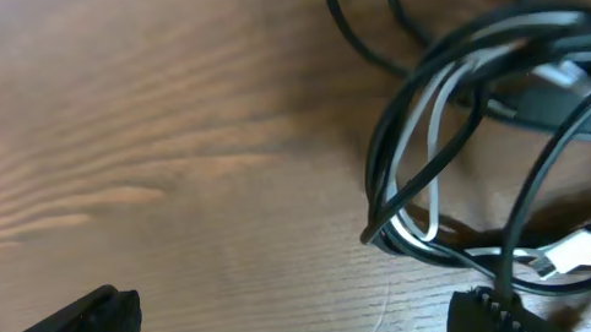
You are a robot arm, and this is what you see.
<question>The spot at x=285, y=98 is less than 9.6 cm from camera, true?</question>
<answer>no</answer>
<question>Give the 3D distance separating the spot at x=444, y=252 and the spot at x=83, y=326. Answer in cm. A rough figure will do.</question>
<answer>14 cm</answer>
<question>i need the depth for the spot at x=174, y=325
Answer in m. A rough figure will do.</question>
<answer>0.24 m</answer>
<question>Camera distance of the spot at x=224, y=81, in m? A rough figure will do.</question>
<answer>0.23 m</answer>
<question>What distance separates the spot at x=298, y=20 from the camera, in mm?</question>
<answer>211 mm</answer>
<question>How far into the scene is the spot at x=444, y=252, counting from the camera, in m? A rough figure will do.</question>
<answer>0.17 m</answer>
